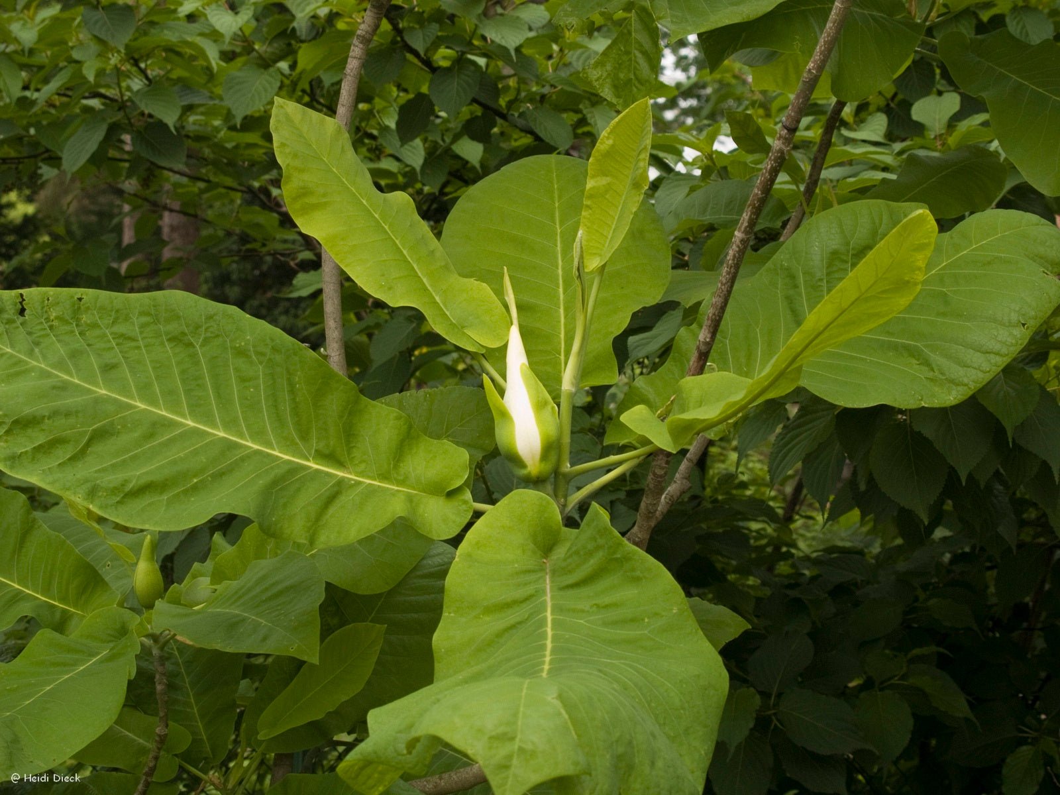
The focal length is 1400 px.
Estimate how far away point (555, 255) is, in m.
1.150
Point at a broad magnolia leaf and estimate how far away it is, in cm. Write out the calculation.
Location: (815, 333)
Endpoints: (656, 443), (934, 233)
Size in the image = sqrt((934 - 656)^2 + (443 - 233)^2) = 348 px
True size: about 22.4 cm
Distance from the camera = focal length * true size / size in the image = 1400 * 22.4 / 348 = 90.1 cm
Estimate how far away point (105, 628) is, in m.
1.033
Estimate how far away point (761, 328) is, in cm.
109.7
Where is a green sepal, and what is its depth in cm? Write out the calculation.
Location: (544, 423)
Endpoints: (528, 365), (551, 475)
Size in the image = sqrt((551 - 528)^2 + (475 - 365)^2) = 112 px
True size: about 7.9 cm
Distance from the camera = focal length * true size / size in the image = 1400 * 7.9 / 112 = 98.8 cm
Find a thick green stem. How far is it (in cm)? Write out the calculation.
Location: (574, 384)
Endpoints: (561, 511), (601, 267)
Size in the image = sqrt((601 - 561)^2 + (511 - 267)^2) = 247 px
True size: about 18.6 cm
Distance from the camera = focal length * true size / size in the image = 1400 * 18.6 / 247 = 105.4 cm
